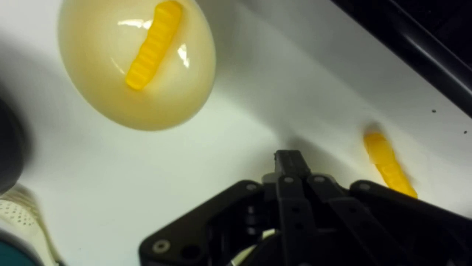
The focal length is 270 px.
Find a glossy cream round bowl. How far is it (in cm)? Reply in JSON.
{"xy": [177, 107], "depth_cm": 15.4}
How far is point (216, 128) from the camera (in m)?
0.18
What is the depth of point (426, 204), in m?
0.11
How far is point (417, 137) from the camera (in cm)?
16.6
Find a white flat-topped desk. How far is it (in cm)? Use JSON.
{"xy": [166, 177], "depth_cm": 21.1}
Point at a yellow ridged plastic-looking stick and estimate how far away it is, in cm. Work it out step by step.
Position in the image: (155, 44)
Endpoints: (144, 40), (167, 50)
Size in pixels = sqrt((167 - 144)^2 + (50 - 40)^2) = 25 px
Real size ≈ 1.3 cm
Distance from the camera = focal length * real size / size in pixels = 270 * 1.3 / 25 = 14.0 cm
